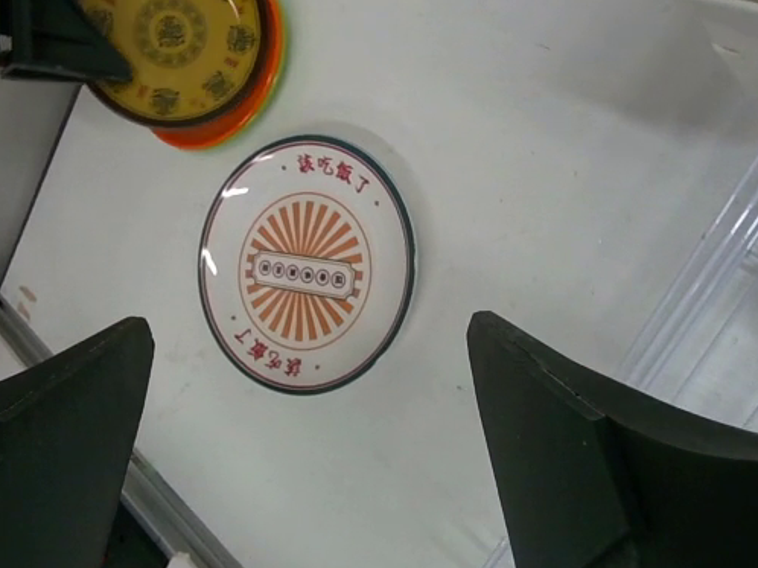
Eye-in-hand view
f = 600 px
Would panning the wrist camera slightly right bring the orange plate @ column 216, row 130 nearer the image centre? no
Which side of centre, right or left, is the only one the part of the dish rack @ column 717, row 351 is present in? right
